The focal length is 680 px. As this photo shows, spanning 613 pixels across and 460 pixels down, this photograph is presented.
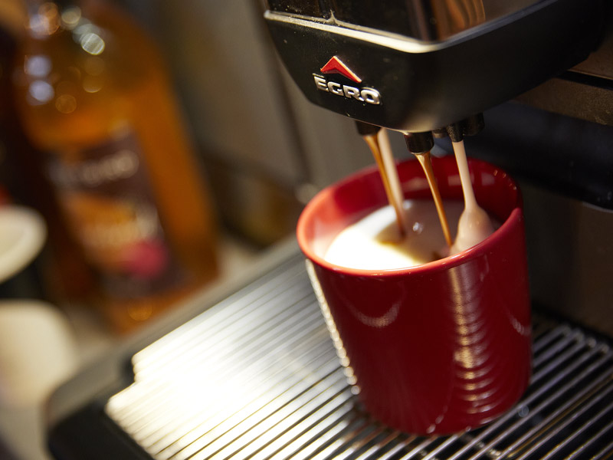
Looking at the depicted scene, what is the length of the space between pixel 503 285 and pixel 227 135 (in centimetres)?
49

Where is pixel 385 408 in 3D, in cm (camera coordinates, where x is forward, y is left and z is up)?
(32, -4, -8)

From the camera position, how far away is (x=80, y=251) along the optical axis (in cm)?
76

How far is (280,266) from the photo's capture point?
0.46m

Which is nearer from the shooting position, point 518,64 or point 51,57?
point 518,64

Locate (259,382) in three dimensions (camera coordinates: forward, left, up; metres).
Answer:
(0.37, 0.03, -0.08)

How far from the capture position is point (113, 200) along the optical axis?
632 mm

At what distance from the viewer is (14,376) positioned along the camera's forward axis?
57 cm

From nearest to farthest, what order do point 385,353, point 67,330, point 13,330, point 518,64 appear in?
1. point 518,64
2. point 385,353
3. point 13,330
4. point 67,330

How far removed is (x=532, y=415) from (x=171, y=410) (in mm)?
187

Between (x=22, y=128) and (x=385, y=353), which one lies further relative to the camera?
(x=22, y=128)

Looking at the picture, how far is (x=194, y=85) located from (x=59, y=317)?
0.28m

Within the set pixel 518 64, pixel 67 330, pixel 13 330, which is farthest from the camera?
pixel 67 330

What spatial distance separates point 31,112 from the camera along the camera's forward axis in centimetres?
64

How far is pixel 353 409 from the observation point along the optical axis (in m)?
0.34

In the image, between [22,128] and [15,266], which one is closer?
[15,266]

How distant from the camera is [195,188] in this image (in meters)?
0.73

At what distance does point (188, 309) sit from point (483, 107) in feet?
0.90

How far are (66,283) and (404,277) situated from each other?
0.60 m

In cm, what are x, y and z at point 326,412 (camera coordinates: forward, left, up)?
(34, -1, -9)

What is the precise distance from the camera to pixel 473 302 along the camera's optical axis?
0.91ft

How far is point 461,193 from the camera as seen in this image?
33cm

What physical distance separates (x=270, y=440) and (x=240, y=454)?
2cm
